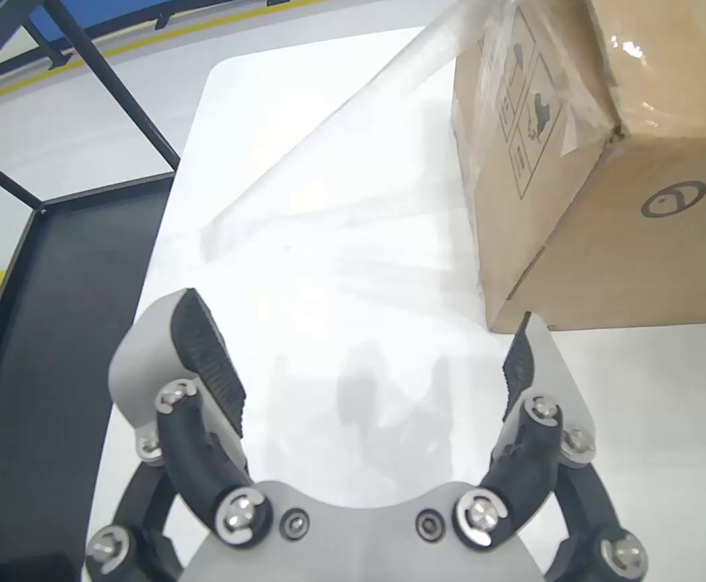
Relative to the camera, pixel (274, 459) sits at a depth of 21.0 cm.
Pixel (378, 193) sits 29.7 cm from the camera.
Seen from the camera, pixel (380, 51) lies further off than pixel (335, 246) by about 11.6 cm.
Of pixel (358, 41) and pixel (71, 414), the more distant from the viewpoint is pixel (71, 414).
